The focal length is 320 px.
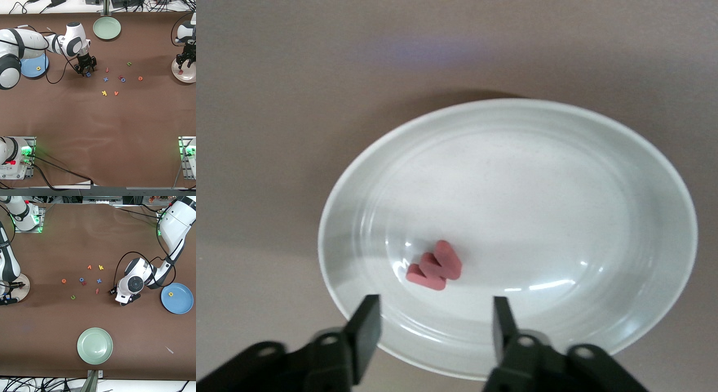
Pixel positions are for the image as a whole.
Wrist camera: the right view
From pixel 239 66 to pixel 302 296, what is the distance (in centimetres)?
15.4

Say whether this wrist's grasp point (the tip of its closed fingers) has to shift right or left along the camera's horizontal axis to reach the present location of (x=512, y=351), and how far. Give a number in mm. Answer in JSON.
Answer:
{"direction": "right", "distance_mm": 29}

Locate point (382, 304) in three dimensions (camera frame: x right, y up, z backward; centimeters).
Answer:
(-5.0, -7.0, -20.7)

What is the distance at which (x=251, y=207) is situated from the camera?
18.5cm

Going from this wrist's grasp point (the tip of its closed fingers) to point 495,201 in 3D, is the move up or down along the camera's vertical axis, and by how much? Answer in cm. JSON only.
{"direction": "up", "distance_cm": 5.8}

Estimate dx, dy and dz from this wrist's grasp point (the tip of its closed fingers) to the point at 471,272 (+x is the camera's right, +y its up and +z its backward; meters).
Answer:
(0.019, 0.012, -0.036)

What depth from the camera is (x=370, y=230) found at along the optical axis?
0.587 ft

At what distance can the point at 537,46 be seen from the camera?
135mm

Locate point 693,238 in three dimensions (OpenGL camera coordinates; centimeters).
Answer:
(11.3, -2.0, -15.0)

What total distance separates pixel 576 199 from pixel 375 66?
0.390 feet

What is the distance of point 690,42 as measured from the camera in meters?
0.13

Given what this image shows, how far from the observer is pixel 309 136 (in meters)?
0.16

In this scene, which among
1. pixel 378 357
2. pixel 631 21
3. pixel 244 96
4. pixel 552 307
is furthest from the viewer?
pixel 378 357

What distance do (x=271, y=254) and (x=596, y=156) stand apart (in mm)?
203

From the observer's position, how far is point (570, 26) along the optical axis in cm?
13.0

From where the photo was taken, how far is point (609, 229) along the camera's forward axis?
176mm

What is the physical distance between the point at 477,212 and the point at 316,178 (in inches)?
3.58

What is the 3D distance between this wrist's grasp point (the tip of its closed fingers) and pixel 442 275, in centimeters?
3.1

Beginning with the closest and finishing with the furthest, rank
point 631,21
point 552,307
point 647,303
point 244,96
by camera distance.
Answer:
point 631,21
point 244,96
point 647,303
point 552,307

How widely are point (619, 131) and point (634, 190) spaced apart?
0.137 feet

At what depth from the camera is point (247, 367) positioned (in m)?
0.10

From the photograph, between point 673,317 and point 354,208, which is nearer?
point 354,208

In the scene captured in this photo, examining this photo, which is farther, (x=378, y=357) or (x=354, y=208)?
(x=378, y=357)

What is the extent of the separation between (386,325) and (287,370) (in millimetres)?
110

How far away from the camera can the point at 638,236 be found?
172mm

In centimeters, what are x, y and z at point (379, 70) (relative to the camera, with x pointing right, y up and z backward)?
(-3.6, 5.7, -14.2)

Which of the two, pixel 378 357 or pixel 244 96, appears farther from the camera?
pixel 378 357
